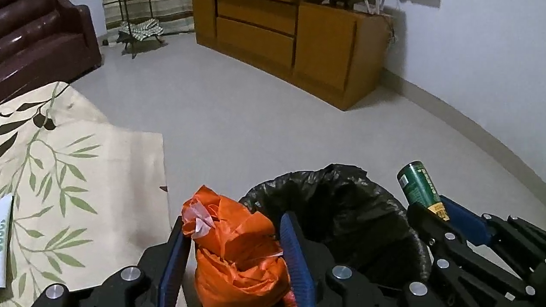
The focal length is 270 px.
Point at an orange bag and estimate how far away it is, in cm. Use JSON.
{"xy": [242, 277], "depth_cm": 9.5}
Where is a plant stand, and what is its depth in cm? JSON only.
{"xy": [132, 33], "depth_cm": 188.6}
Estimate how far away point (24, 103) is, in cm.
31.5
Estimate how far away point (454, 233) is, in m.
0.11
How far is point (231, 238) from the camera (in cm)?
9.8
